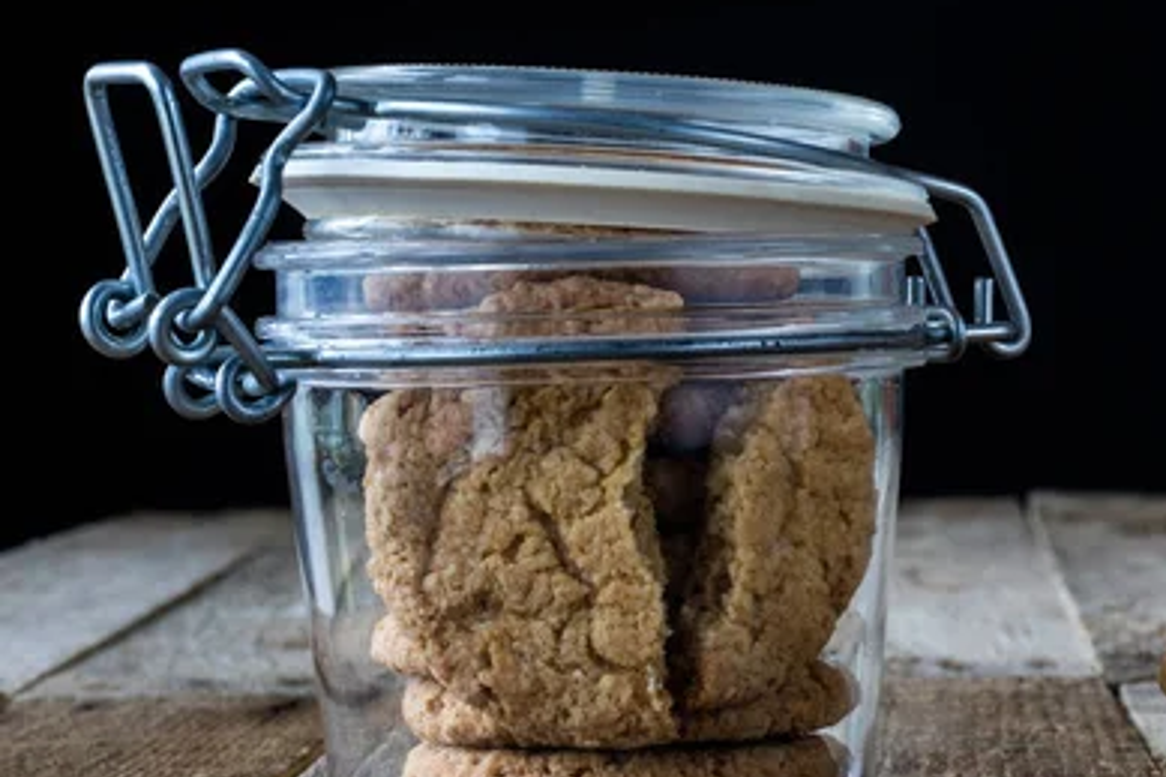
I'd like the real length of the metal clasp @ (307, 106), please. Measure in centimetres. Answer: 13.3
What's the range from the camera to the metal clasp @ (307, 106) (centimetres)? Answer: 49.5
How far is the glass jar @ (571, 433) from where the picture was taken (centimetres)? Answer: 50.3
